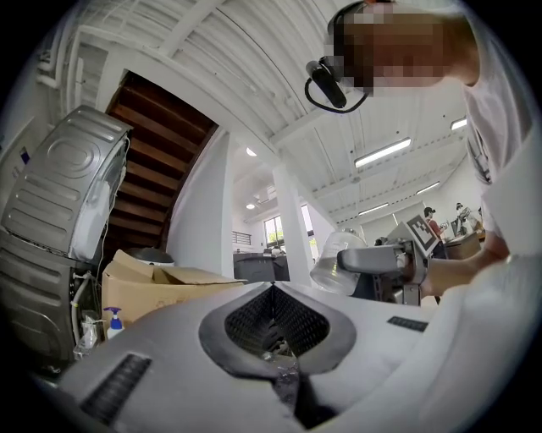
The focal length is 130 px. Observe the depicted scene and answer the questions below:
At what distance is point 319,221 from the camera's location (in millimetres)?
4732

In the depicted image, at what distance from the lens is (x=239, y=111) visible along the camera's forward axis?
119.1 cm

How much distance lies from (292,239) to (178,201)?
81.93 inches

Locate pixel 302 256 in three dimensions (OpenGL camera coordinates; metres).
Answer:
(0.342, -0.448, -1.340)

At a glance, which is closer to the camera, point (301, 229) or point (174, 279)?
point (174, 279)

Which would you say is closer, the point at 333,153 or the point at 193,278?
the point at 193,278

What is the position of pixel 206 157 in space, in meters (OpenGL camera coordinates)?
(-0.946, 0.846, -1.643)

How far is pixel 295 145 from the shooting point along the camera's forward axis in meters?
1.944

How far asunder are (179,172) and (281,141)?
1.452 metres

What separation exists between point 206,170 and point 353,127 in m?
2.310

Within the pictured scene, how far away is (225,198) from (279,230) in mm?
3420

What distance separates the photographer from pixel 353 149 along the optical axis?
201.3cm

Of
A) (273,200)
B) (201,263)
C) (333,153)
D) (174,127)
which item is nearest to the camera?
(201,263)

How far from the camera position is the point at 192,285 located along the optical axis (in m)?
0.371

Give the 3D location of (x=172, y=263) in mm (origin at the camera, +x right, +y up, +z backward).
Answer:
(-987, -476, -1043)

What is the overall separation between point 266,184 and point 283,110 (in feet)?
7.985

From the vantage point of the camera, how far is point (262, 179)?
3.531 meters

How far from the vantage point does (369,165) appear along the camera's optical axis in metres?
2.419

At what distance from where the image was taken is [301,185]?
2487 mm

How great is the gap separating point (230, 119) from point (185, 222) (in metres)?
1.328

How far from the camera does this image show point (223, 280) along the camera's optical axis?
0.520m

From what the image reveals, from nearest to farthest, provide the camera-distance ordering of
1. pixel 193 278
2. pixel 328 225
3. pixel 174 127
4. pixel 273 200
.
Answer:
pixel 193 278 < pixel 174 127 < pixel 273 200 < pixel 328 225
